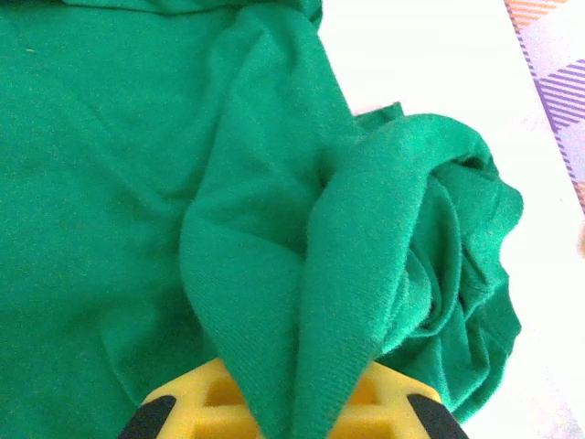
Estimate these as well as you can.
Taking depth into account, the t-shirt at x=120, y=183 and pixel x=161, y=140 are 0.030 m apart.
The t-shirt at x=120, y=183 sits 0.143 m from the camera.
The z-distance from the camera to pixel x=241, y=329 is 0.085 m.
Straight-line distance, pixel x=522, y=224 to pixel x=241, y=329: 0.395 m.
